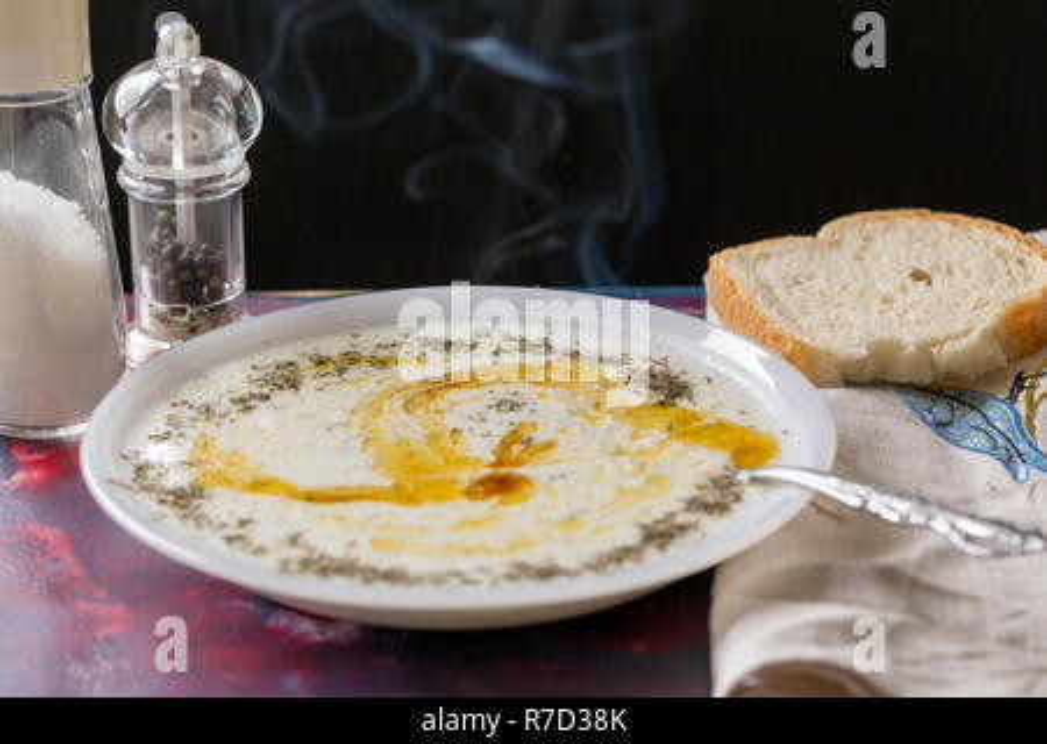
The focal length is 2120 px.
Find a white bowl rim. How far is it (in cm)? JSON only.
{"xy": [438, 594], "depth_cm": 58.8}
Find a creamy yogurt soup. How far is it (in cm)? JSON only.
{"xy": [447, 459], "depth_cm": 66.0}
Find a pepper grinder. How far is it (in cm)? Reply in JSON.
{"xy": [182, 189], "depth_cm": 77.3}
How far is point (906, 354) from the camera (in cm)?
75.8
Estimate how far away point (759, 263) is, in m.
0.843
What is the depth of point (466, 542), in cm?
61.7
